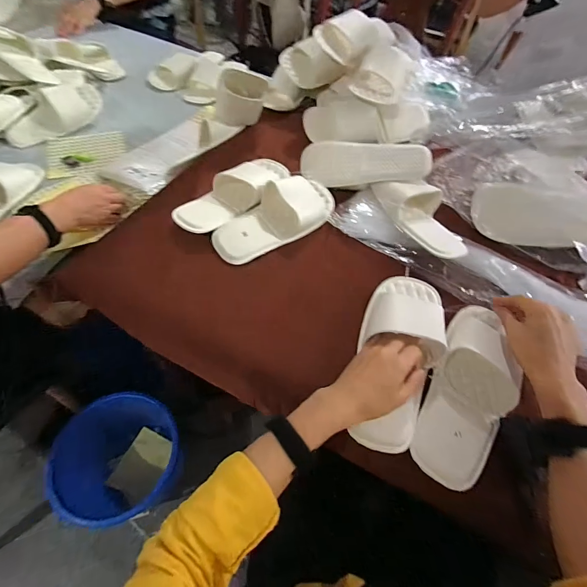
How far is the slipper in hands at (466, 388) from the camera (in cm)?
42.9
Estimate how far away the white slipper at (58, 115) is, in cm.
84.5
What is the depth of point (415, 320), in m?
0.422
